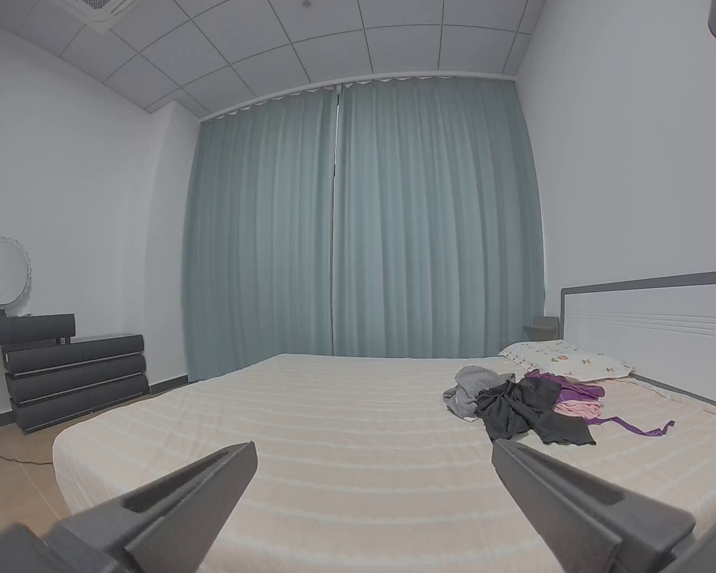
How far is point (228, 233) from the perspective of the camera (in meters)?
2.305

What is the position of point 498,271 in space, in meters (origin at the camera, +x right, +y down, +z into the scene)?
(1.070, -0.134, 1.819)

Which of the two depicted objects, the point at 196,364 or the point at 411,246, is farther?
the point at 196,364

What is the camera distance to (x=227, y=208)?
233.2 cm

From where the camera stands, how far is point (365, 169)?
207.4cm

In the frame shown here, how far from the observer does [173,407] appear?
0.701 meters

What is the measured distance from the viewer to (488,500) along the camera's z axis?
0.309 m

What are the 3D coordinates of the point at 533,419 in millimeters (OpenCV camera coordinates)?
(463, 340, 532)

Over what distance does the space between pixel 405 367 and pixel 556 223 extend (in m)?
1.490

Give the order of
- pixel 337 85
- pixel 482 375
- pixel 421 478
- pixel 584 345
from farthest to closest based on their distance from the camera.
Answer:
1. pixel 337 85
2. pixel 584 345
3. pixel 482 375
4. pixel 421 478

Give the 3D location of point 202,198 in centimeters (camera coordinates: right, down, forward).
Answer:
(-159.7, -93.6, 241.7)

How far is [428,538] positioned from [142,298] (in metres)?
2.633

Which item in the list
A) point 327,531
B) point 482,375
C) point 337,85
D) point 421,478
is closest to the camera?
point 327,531

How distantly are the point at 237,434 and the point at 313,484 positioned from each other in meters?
0.290

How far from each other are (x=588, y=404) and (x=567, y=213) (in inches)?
55.20

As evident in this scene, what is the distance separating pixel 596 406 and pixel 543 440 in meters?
0.282

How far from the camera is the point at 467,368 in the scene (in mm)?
801

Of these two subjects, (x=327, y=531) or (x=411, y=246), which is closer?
(x=327, y=531)

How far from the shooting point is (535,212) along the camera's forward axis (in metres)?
1.785

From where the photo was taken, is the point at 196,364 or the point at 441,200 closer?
the point at 441,200

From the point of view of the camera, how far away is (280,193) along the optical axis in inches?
87.18

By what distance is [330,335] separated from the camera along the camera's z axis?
2.023 meters

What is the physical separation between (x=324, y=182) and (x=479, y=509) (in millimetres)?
2273
